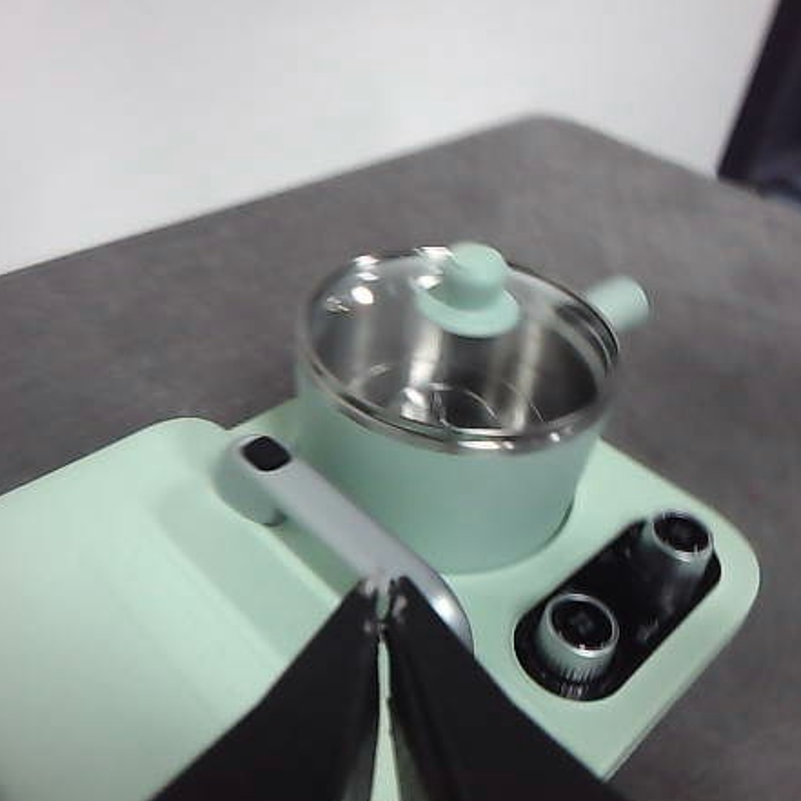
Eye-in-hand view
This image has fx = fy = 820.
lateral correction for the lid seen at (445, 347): right
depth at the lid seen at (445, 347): 0.469 metres
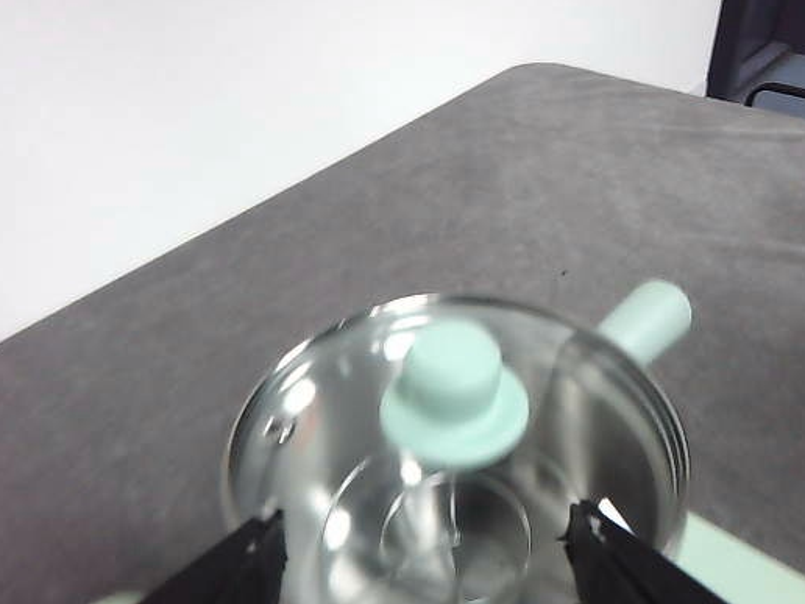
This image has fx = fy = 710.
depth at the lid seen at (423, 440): 0.227 metres
